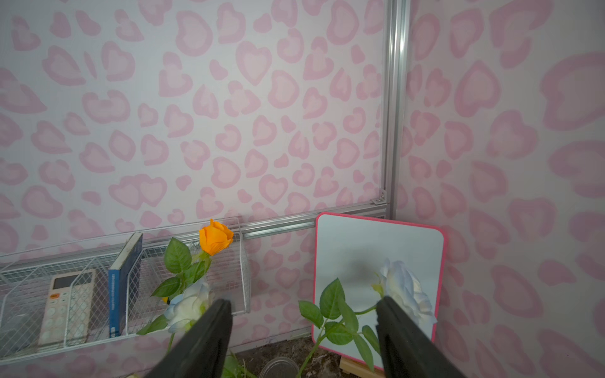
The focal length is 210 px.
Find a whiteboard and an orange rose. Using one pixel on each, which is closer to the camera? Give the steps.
Whiteboard: at (356, 242), depth ≈ 50.3 cm
Orange rose: at (215, 234), depth ≈ 39.3 cm
Compare the depths: 39.3 < 50.3
Closer: orange rose
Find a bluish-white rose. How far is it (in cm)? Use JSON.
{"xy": [400, 284], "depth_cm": 25.8}
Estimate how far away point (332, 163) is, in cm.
54.4
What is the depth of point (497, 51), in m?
0.29
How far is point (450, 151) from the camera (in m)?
0.39
